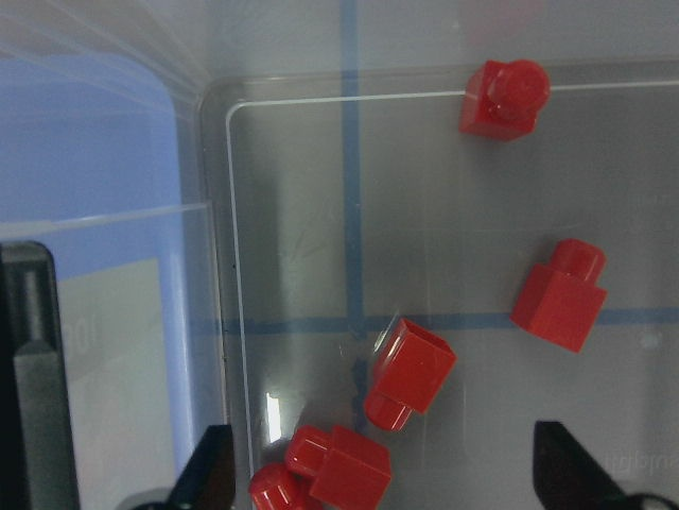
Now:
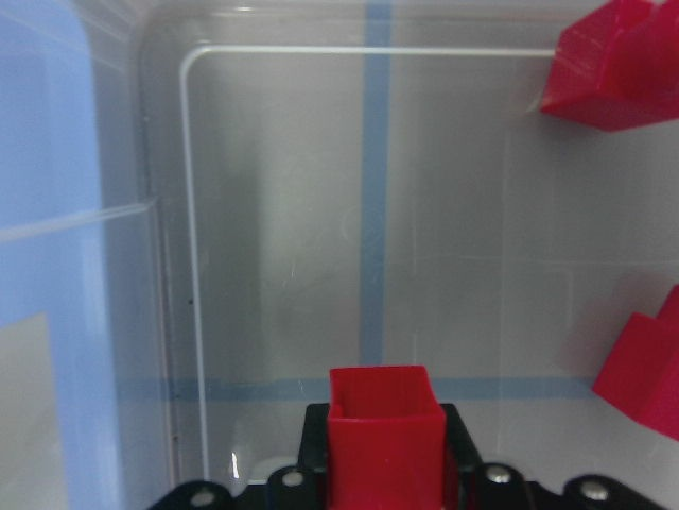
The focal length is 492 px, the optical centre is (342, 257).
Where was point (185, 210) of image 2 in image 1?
[229, 206]
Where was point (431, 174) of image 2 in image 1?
[389, 176]
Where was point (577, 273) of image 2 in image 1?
[495, 239]
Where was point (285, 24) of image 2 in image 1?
[290, 86]
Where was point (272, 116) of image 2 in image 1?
[283, 143]
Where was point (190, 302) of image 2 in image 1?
[234, 266]
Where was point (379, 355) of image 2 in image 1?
[360, 300]
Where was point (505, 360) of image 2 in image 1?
[448, 302]
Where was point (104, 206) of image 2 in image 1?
[182, 203]
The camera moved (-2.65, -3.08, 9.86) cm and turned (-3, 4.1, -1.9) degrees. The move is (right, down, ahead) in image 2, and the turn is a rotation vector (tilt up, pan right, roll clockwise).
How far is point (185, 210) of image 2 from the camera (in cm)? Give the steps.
In image 1: (229, 206)
Lens distortion: small
Corrected for the turn = (229, 206) rotated by (3, -4.1, 1.9) degrees = (193, 174)
Parallax in y = 174 - 210 = -36 px
Pixels from centre = 174 - 257 = -83 px
Depth = (focal length * move down - pixels from centre * move ahead) / parallax = (492 * (-3.08) - (-83) * 9.86) / (-36) = (-1515.36 - (-818.38)) / (-36) = -696.98 / (-36) = 19.4 cm
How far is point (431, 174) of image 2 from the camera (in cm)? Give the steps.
In image 1: (389, 176)
Lens distortion: small
Corrected for the turn = (389, 176) rotated by (3, -4.1, 1.9) degrees = (357, 151)
Parallax in x = 357 - 431 = -74 px
Pixels from centre = 357 - 342 = 15 px
Depth = (focal length * move right - pixels from centre * move ahead) / parallax = (492 * (-2.65) - 15 * 9.86) / (-74) = (-1303.8 - 147.9) / (-74) = -1451.7 / (-74) = 19.6 cm
